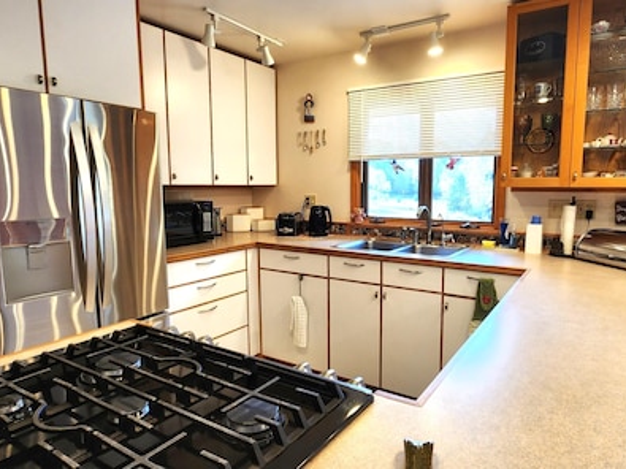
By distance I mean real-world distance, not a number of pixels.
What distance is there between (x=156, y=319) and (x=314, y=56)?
8.67ft

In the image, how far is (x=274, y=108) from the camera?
3601 mm

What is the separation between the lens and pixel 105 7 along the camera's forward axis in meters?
2.09

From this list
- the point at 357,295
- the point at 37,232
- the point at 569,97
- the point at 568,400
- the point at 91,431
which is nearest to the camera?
the point at 91,431

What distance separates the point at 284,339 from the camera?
2994mm

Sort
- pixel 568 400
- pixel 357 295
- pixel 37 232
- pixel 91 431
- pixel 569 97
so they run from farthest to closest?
pixel 357 295, pixel 569 97, pixel 37 232, pixel 568 400, pixel 91 431

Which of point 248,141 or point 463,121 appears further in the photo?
point 248,141

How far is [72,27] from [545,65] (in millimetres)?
2357

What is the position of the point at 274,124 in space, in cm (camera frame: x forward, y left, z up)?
(361, 31, 92)

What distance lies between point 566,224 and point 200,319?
2.21 m

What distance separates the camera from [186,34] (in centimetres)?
296

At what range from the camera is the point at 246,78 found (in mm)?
3300

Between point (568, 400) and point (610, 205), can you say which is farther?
point (610, 205)

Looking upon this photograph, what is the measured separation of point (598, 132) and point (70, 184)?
8.45ft

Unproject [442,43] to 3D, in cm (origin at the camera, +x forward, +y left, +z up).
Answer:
(280, -87, 127)

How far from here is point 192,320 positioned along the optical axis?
8.65ft

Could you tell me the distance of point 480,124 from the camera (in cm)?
270

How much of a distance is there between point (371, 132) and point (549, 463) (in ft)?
9.18

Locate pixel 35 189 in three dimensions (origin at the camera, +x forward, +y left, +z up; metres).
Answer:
(1.78, 1.09, 0.18)

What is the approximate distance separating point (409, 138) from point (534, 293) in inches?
67.8

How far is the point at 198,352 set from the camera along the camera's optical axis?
0.97m

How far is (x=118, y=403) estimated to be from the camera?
0.78 metres

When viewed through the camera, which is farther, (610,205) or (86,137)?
(610,205)
